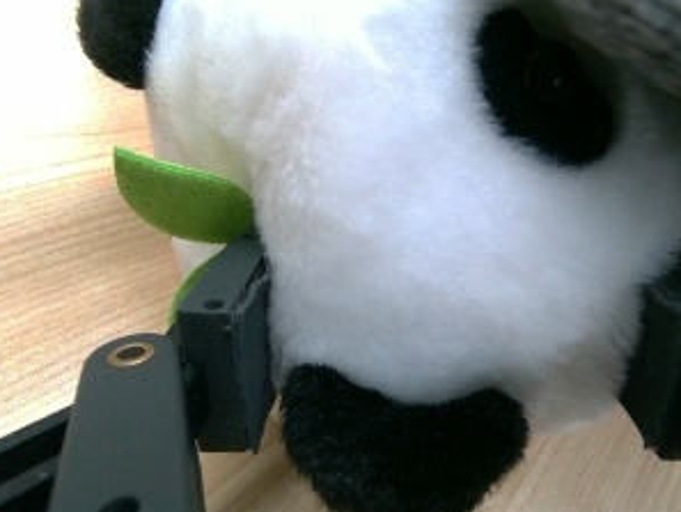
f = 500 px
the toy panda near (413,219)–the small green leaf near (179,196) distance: 4 cm.
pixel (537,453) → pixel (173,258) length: 12 cm.
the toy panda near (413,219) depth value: 8 cm.
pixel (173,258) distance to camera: 14 cm.
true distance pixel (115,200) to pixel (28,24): 8 cm.
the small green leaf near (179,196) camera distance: 9 cm.
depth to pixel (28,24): 18 cm.
